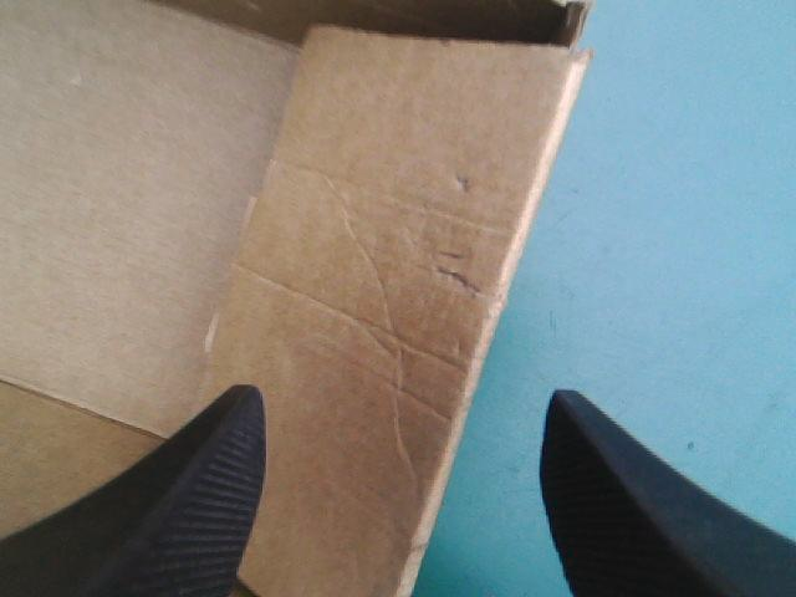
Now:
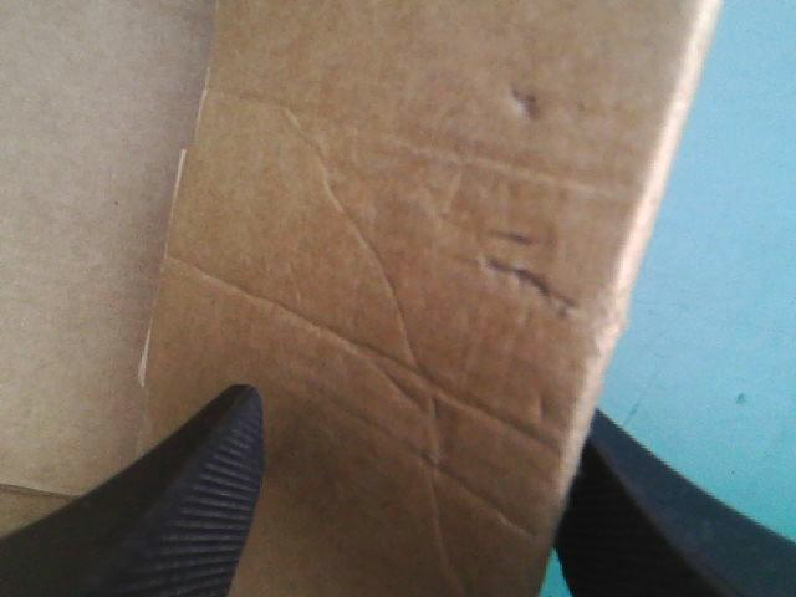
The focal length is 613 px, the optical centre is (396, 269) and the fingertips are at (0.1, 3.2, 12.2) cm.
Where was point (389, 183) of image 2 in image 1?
[385, 223]
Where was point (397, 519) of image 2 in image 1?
[373, 422]
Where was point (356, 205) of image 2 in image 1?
[364, 236]
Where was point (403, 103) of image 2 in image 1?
[397, 178]
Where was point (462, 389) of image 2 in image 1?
[418, 342]
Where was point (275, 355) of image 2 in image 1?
[304, 328]
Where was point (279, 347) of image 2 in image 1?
[307, 323]
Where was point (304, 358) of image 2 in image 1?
[323, 329]
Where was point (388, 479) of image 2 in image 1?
[370, 399]
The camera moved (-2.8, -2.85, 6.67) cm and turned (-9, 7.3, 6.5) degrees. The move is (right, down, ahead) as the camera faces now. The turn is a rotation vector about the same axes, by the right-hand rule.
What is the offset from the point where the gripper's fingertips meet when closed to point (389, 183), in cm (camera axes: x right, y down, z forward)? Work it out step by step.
Match in image 1: (385, 223)
Lens distortion: small
Without the rotation = (385, 223) rotated by (9, -7.3, -6.5) degrees = (294, 129)
Shift in x = 294 - 389 = -95 px
Pixels from centre = 294 - 396 = -102 px
Depth = (focal length * move right - pixels from centre * move ahead) / shift = (613 * (-2.8) - (-102) * 6.67) / (-95) = (-1716.4 - (-680.34)) / (-95) = -1036.06 / (-95) = 10.9 cm
Right of the camera = (x - centre x) * depth / focal length = (389 - 396) * 10.9 / 613 = -0.1 cm
Down from the camera = (y - centre y) * depth / focal length = (183 - 269) * 10.9 / 613 = -1.5 cm
Offset = (right, down, depth) - fingertips = (-0.1, -1.5, 10.9) - (0.1, 3.2, 12.2) = (-0.2, -4.7, -1.3) cm
Between the fingers? no
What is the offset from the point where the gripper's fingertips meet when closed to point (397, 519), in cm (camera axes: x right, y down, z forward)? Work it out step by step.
Match in image 1: (373, 422)
Lens distortion: small
Without the rotation = (373, 422) rotated by (9, -7.3, -6.5) degrees = (308, 330)
Shift in y = 330 - 519 = -189 px
Pixels from centre = 330 - 269 = 61 px
Depth = (focal length * move down - pixels from centre * move ahead) / shift = (613 * (-2.85) - 61 * 6.67) / (-189) = (-1747.05 - 406.87) / (-189) = -2153.92 / (-189) = 11.4 cm
Right of the camera = (x - centre x) * depth / focal length = (397 - 396) * 11.4 / 613 = 0.0 cm
Down from the camera = (y - centre y) * depth / focal length = (519 - 269) * 11.4 / 613 = 4.6 cm
Offset = (right, down, depth) - fingertips = (0.0, 4.6, 11.4) - (0.1, 3.2, 12.2) = (-0.1, 1.4, -0.8) cm
Between the fingers? maybe
